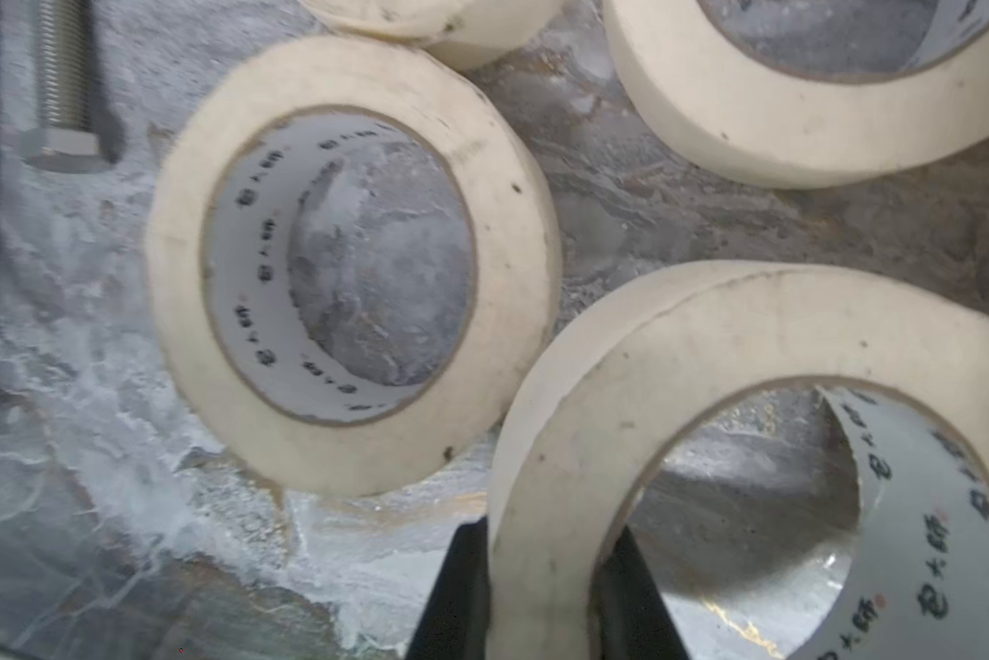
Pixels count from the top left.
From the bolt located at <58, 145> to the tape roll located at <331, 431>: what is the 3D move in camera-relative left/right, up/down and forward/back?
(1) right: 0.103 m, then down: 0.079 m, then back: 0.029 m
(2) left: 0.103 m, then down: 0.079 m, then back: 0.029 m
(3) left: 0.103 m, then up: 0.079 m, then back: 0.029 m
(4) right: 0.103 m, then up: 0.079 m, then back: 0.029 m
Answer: 1
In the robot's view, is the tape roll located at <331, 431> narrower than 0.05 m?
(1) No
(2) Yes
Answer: 1
